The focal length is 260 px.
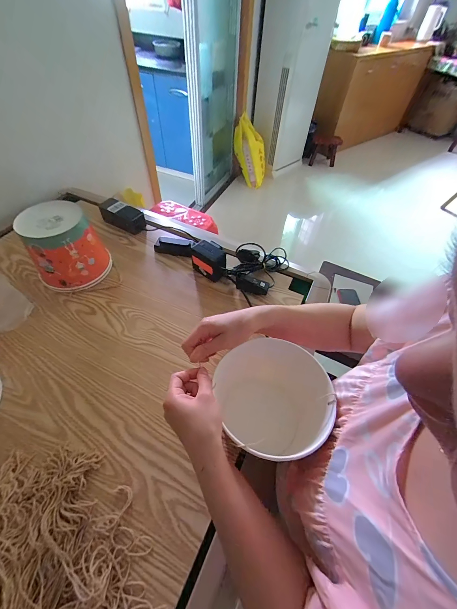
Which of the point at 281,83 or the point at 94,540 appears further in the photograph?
the point at 281,83

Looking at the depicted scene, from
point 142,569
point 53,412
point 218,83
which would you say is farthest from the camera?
point 218,83

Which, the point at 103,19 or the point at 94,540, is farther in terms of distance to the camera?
the point at 103,19

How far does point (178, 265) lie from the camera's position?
2.207 feet

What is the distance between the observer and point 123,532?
1.150 ft

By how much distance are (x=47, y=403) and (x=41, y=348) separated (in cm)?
11.5

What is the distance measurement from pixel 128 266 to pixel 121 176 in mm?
901

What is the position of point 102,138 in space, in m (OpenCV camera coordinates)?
(-0.569, -0.748, 1.173)

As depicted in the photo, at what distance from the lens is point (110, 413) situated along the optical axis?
44.7 centimetres

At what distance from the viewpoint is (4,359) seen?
490 millimetres

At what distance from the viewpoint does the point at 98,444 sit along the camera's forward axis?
41.4 cm

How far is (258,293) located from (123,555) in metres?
0.492

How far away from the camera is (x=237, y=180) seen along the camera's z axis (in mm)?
2247

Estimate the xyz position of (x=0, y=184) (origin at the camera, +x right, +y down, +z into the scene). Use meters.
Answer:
(-0.900, -0.472, 1.028)

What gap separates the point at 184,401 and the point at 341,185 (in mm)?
2565

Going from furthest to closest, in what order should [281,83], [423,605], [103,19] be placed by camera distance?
[281,83]
[103,19]
[423,605]

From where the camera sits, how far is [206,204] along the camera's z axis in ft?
7.152

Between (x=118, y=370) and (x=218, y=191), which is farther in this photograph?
(x=218, y=191)

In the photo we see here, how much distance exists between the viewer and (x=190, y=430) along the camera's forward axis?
30.2 centimetres

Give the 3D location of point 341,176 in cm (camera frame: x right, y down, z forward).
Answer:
(103.8, -117.5, 239.3)

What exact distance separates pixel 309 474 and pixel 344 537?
3.25 inches

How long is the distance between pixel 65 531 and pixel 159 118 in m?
2.685

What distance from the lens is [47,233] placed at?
1.683 ft
